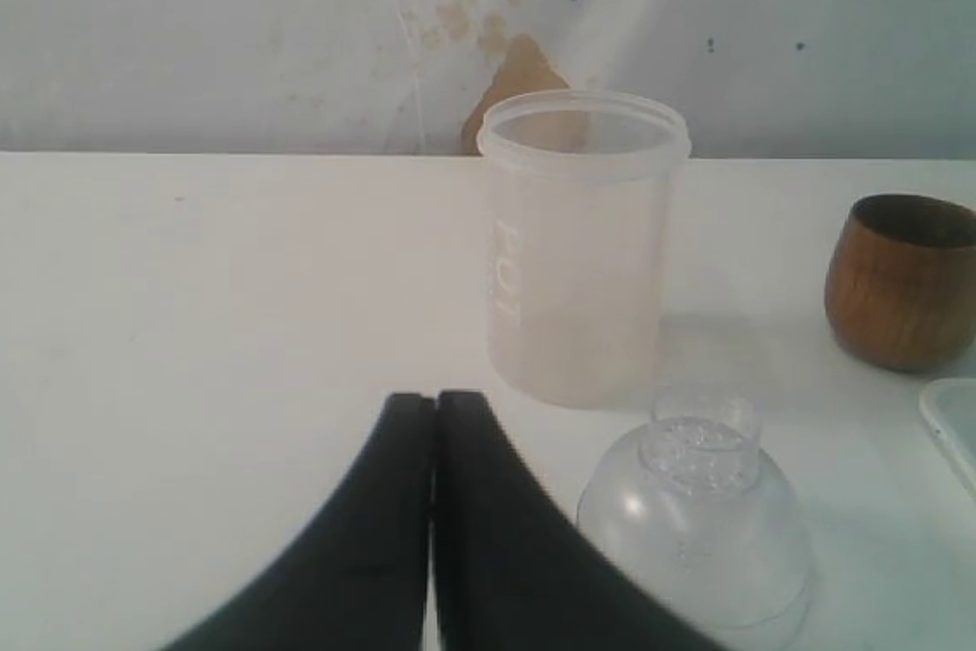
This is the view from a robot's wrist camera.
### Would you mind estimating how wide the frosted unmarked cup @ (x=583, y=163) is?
3.2 inches.

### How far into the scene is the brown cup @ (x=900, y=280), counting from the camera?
16.0 inches.

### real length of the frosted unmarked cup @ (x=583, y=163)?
6.1 inches.

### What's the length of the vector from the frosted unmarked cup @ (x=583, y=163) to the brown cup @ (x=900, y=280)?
7.0 inches.

